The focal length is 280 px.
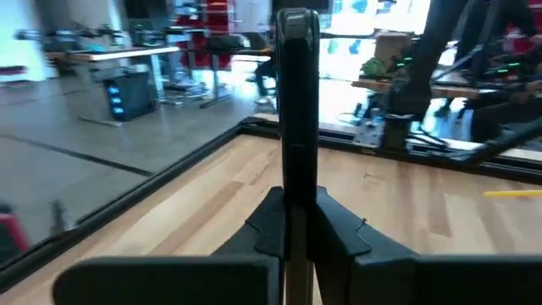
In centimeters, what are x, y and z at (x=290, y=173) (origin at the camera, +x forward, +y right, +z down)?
(8.5, 0.6, 0.6)

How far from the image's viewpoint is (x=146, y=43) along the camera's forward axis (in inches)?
141.73

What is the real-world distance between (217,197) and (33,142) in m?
3.247

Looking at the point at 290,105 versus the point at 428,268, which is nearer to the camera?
the point at 428,268

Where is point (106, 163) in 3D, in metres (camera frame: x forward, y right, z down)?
(2.330, -1.428, 0.068)

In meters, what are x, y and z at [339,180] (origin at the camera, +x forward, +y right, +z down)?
(0.508, 0.122, 0.048)

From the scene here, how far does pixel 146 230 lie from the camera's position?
0.376 meters

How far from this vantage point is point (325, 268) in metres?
0.080

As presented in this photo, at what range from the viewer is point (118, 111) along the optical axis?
332.2 centimetres

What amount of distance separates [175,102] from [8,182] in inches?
87.88

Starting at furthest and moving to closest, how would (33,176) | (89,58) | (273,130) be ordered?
(89,58) > (33,176) > (273,130)

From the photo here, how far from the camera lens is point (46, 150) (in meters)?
2.552

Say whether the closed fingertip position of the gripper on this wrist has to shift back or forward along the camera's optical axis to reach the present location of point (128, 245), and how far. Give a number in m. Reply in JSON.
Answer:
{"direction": "forward", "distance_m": 0.239}

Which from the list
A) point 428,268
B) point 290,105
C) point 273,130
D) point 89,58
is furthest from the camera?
point 89,58

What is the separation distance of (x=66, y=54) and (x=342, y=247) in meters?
3.809

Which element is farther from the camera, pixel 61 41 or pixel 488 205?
pixel 61 41

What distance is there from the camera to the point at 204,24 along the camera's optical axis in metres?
4.095

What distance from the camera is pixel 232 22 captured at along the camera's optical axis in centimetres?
400.3

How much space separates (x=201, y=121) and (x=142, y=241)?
10.227 feet

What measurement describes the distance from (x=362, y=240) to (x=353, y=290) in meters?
0.011

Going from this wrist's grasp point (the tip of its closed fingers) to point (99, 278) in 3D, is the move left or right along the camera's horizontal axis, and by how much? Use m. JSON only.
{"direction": "left", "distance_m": 0.032}

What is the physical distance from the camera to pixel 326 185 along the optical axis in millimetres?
492

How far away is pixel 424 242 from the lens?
0.365m

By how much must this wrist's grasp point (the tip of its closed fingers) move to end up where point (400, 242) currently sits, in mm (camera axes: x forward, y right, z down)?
(254, 161, 98)

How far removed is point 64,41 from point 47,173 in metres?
1.612

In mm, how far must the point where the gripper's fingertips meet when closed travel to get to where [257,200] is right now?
341

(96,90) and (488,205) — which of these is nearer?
(488,205)
